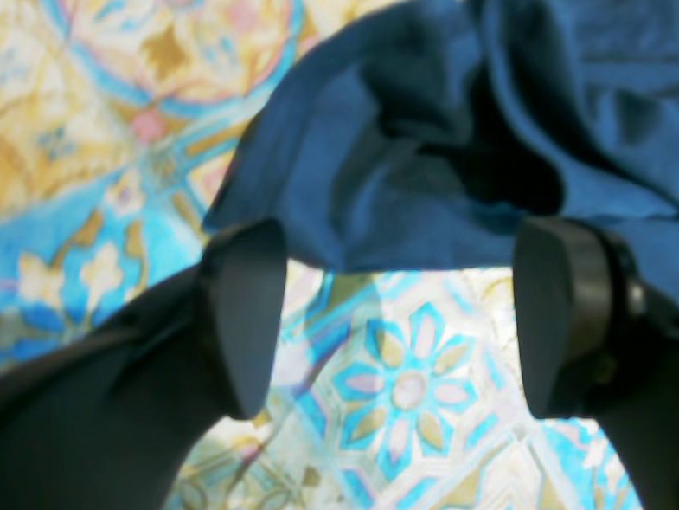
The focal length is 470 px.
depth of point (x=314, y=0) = 20.2 cm
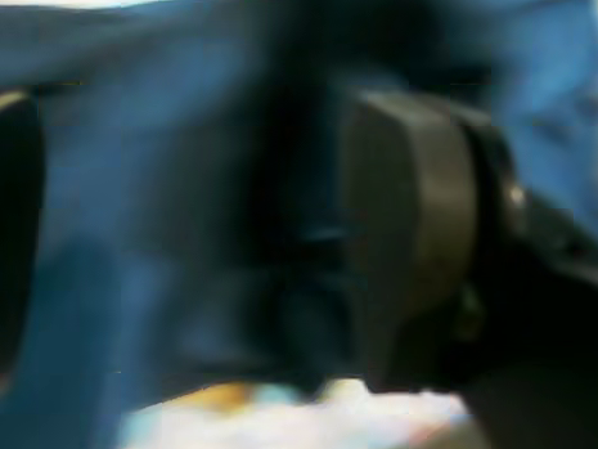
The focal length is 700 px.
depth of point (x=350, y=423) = 31.3 cm
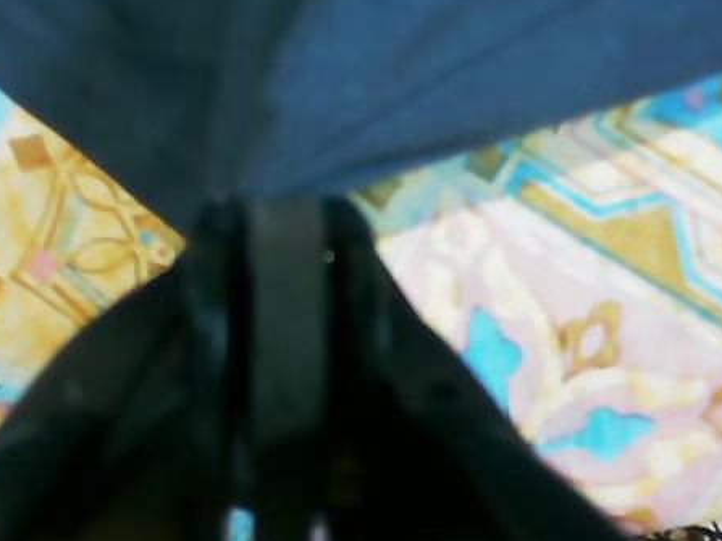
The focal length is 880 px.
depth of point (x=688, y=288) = 19.1 cm
